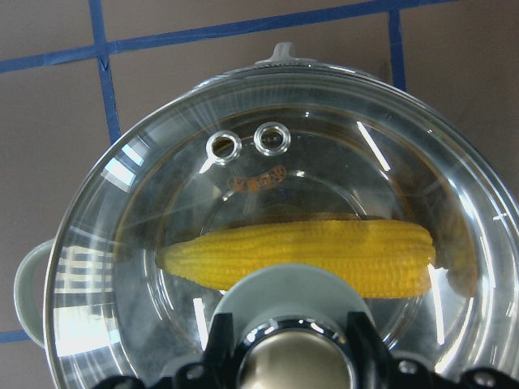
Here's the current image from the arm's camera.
| gap fingertips the pale green lid knob near (284, 296) | 2.4 centimetres |
